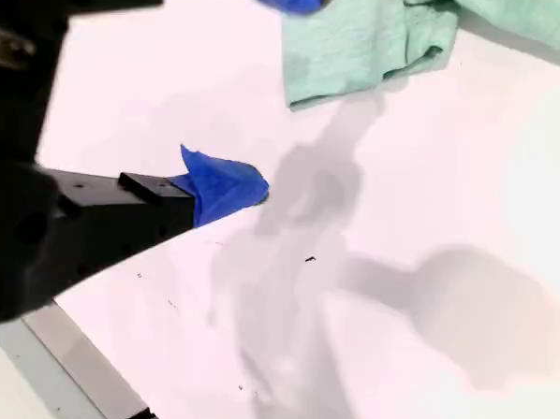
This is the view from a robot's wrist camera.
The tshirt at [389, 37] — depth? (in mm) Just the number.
130
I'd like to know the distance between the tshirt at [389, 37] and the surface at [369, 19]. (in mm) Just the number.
10
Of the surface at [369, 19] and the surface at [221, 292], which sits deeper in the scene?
surface at [221, 292]
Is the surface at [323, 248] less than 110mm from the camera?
No.
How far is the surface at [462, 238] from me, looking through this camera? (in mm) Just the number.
129
